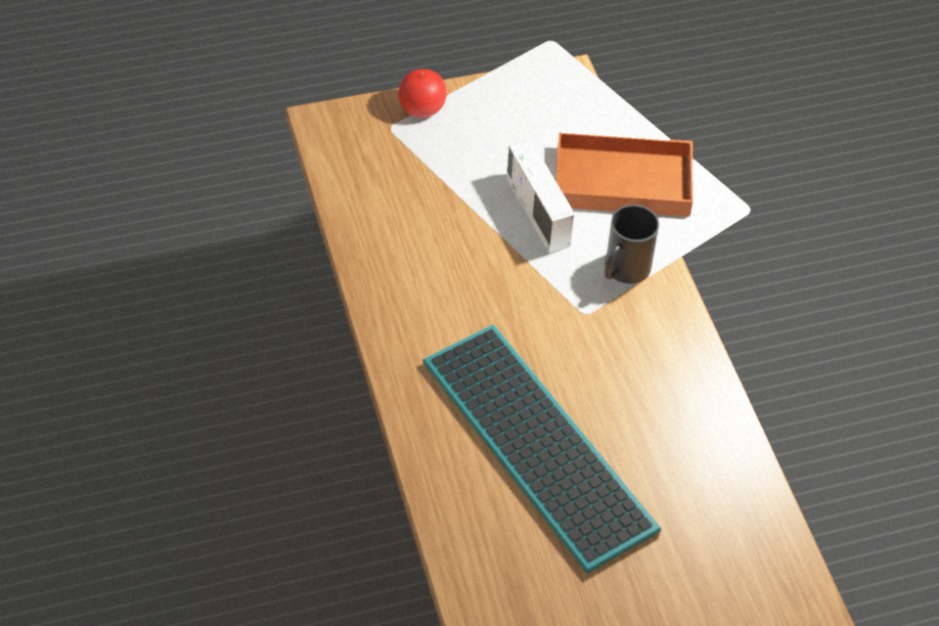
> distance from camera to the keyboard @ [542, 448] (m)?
about 2.53 m
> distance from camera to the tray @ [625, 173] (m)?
about 2.89 m
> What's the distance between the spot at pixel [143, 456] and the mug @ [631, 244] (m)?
about 1.12 m
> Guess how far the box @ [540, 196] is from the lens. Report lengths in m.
about 2.75 m
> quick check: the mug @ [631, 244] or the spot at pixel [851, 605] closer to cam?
the mug @ [631, 244]
